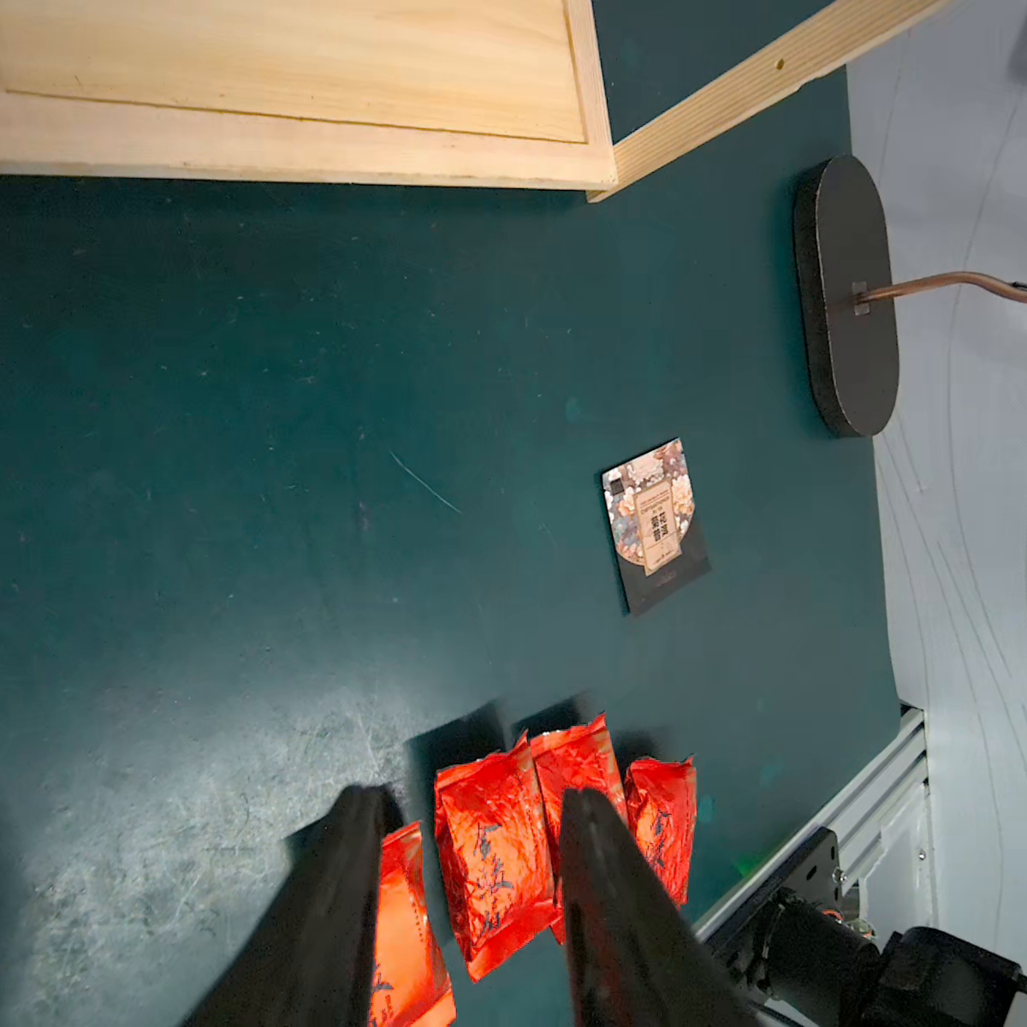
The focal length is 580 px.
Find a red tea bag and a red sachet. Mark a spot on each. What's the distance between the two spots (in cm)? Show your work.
Red tea bag: at (572, 754), depth ~ 31.1 cm
Red sachet: at (492, 822), depth ~ 26.7 cm
Offset across the image ~ 4.6 cm
Depth offset = 31.1 - 26.7 = 4.4 cm
Total distance = sqrt(offset across the image**2 + depth offset**2) = sqrt(4.6**2 + 4.4**2) = 6.4 cm
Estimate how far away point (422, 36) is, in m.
0.25
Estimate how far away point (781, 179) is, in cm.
44.6
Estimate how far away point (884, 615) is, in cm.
54.2
